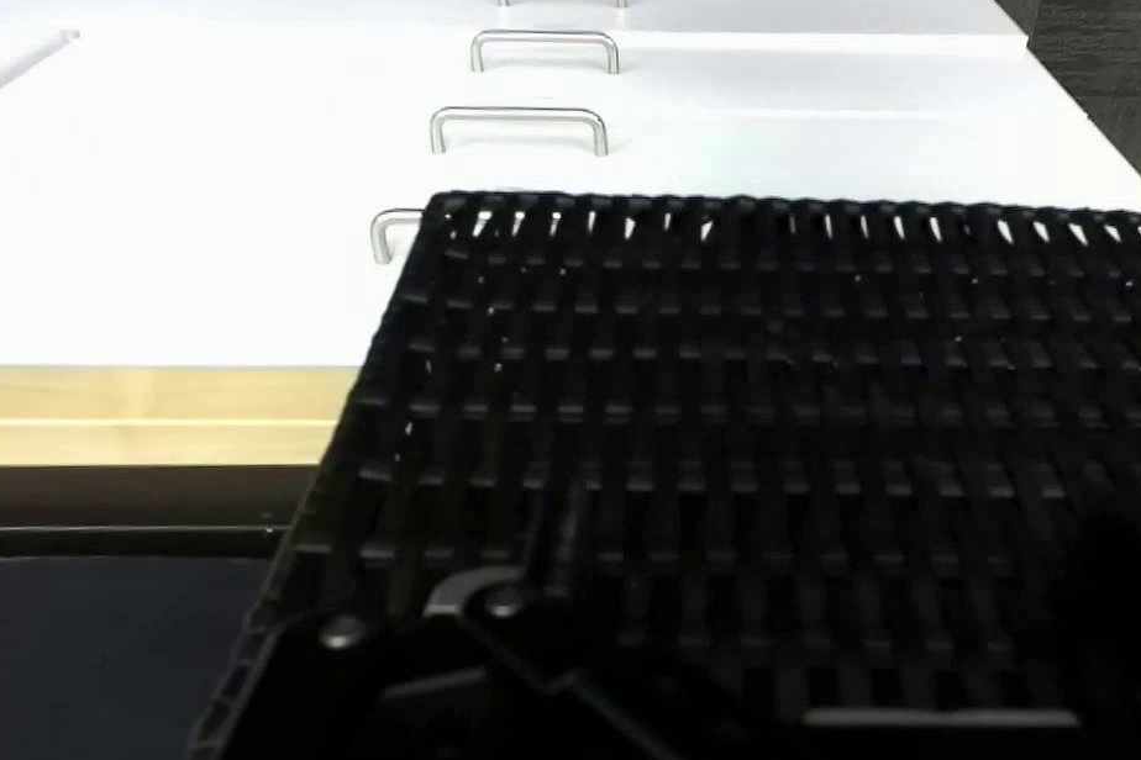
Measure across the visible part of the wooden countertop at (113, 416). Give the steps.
Physical size ≈ 4.1 cm
Edge pixels: (113, 368), (113, 466)
Size in the image = 466 − 368 = 98 px
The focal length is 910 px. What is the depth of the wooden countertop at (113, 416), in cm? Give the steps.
Depth = focal length × physical size / size in the image = 910 × 4.1 / 98 = 38.1 cm
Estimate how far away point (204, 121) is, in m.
0.600
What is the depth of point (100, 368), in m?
0.380
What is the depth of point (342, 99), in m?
0.638
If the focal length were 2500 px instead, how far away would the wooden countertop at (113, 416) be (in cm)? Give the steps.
Depth = focal length × physical size / size in the image = 2500 × 4.1 / 98 = 104.6 cm
